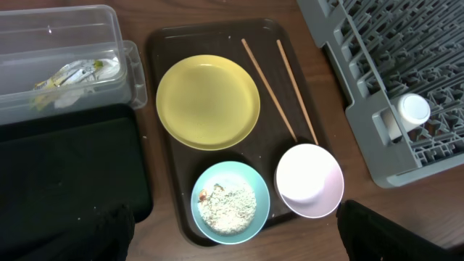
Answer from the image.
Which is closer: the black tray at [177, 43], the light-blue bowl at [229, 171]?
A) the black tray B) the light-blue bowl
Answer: B
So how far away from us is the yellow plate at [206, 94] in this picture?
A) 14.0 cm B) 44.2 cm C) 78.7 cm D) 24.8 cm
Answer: B
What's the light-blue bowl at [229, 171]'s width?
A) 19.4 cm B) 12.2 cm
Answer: B
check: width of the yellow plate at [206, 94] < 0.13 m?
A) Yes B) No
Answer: B
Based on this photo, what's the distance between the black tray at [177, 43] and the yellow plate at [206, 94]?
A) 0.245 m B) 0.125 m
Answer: B
